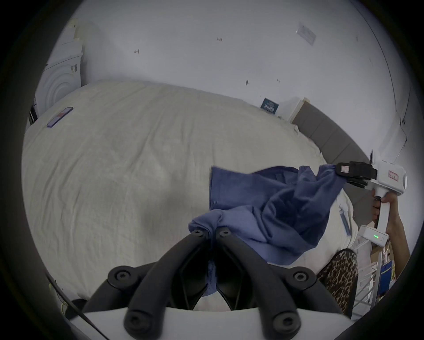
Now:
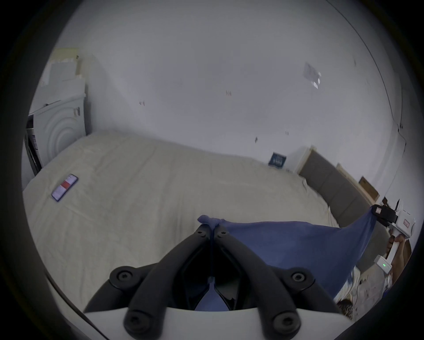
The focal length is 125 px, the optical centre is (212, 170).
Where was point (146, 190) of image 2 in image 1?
[134, 104]
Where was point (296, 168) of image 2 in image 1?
[289, 117]
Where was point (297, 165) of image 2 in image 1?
[290, 115]
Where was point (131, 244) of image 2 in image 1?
[109, 134]
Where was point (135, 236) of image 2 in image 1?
[115, 128]
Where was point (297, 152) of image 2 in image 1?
[289, 102]
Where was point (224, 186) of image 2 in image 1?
[209, 107]
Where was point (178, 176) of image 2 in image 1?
[166, 98]
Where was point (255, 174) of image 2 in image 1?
[244, 108]
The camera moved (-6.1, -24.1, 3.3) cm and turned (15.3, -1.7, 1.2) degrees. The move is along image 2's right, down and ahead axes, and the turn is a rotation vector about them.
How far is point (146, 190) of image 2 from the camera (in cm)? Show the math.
Same point in image 1: (134, 104)
Lens distortion: too large to triangulate
Depth by eye ≈ 46.6 cm
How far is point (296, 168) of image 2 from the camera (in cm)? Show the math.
Same point in image 1: (289, 117)
Lens distortion: too large to triangulate
Depth by eye ≈ 115.6 cm
